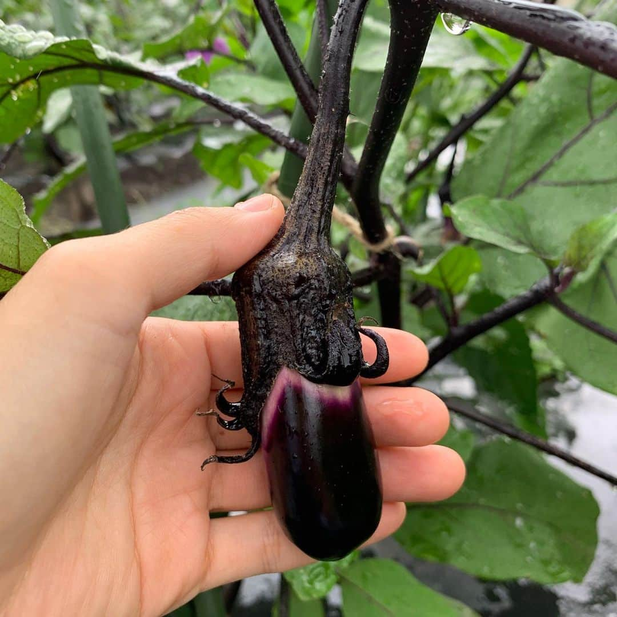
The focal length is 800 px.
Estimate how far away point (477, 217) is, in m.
0.280
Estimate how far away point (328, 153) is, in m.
0.224
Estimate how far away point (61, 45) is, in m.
0.269
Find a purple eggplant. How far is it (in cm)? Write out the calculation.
Position in the image: (321, 464)
Endpoints: (299, 374), (341, 557)
Size in the image = sqrt((341 - 299)^2 + (557 - 374)^2) = 188 px
Actual size ≈ 5.6 cm
Depth = focal length * actual size / size in the image = 800 * 5.6 / 188 = 23.8 cm
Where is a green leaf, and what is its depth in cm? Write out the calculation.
Position in the image: (508, 520)
Endpoints: (405, 522), (595, 520)
Size in the image = sqrt((595 - 405)^2 + (522 - 520)^2) = 190 px
Actual size ≈ 8.5 cm
Depth = focal length * actual size / size in the image = 800 * 8.5 / 190 = 35.8 cm
